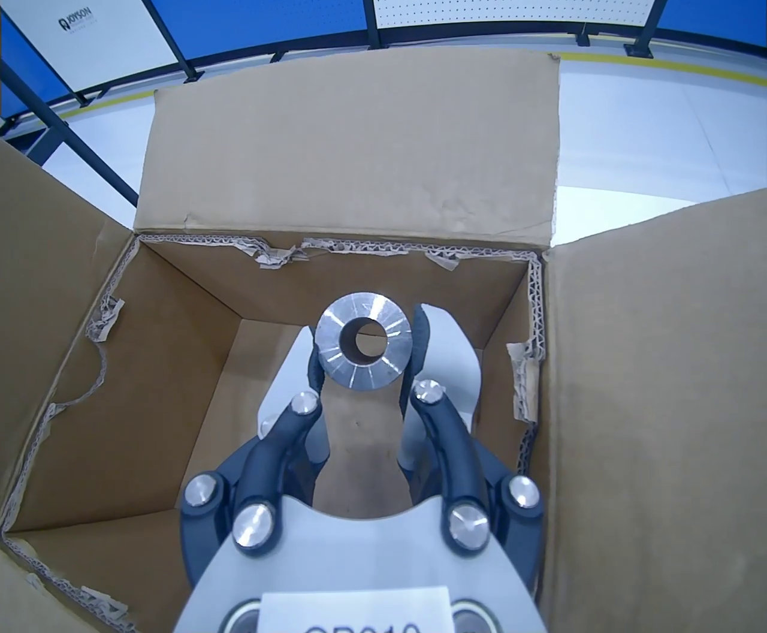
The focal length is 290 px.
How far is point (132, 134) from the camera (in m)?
1.757
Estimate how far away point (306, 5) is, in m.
1.624
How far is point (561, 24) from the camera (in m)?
1.395
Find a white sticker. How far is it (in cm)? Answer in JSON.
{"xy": [356, 606], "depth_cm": 5.1}
